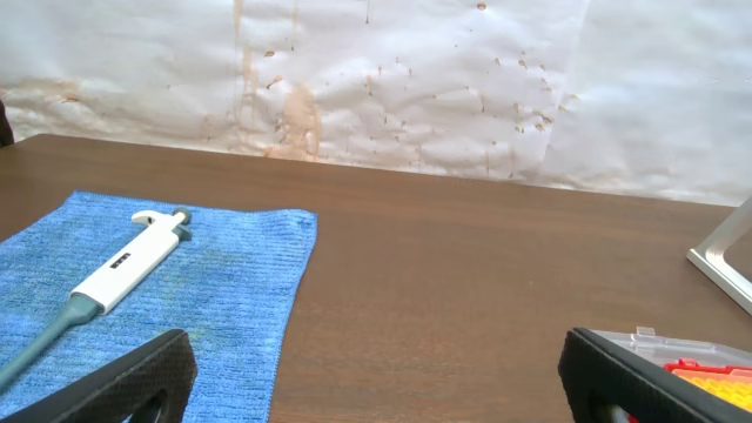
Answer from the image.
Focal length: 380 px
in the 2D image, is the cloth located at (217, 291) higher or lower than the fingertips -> higher
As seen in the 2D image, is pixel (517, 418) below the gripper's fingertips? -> yes
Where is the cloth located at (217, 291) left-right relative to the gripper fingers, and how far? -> left 0.147m
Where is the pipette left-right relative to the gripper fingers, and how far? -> left 0.222m
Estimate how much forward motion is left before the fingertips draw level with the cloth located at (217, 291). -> about 0.192m
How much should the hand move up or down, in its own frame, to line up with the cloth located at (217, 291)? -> down 0.141m
